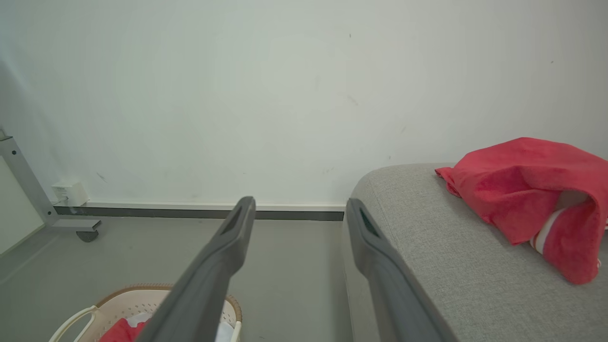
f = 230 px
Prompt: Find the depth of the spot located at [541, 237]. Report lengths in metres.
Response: The depth of the spot located at [541, 237] is 0.229 metres.

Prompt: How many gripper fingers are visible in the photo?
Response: There are two gripper fingers visible.

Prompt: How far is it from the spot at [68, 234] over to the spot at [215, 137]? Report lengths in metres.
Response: The distance from the spot at [68, 234] to the spot at [215, 137] is 0.686 metres.

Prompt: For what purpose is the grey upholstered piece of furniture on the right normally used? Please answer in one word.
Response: Sitting

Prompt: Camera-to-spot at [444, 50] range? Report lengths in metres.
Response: The distance between the lens and the spot at [444, 50] is 0.577 metres.

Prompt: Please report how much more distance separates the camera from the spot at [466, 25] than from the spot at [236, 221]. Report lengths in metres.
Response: The depth gap between the spot at [236, 221] and the farther spot at [466, 25] is 0.453 metres.

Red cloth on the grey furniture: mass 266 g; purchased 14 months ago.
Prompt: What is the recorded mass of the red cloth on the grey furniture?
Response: The recorded mass of the red cloth is 266 g.

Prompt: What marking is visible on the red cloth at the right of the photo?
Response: The red cloth has a white stripe near its lower part.

